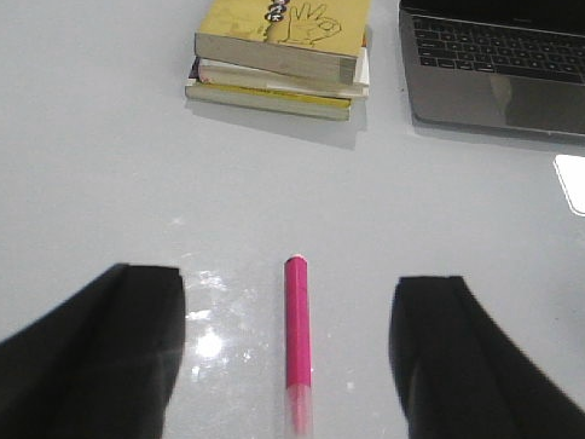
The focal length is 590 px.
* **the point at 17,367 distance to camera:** 7.7 cm.
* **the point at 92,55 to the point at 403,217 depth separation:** 10.0 cm.
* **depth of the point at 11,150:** 47.4 cm.
